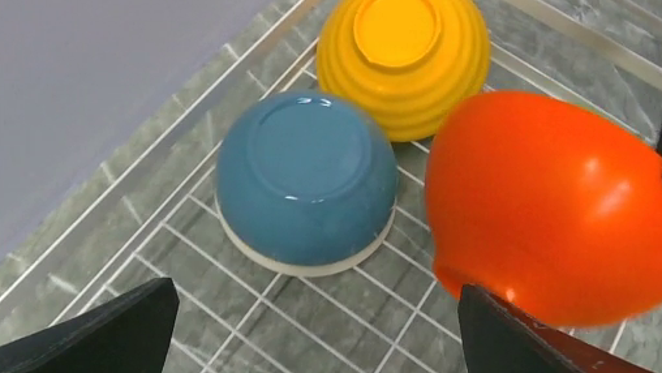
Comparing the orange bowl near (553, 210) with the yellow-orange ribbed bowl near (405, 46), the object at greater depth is the yellow-orange ribbed bowl.
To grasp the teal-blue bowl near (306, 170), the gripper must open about 10.8 centimetres.
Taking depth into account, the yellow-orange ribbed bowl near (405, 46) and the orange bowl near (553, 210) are 19.8 centimetres apart.
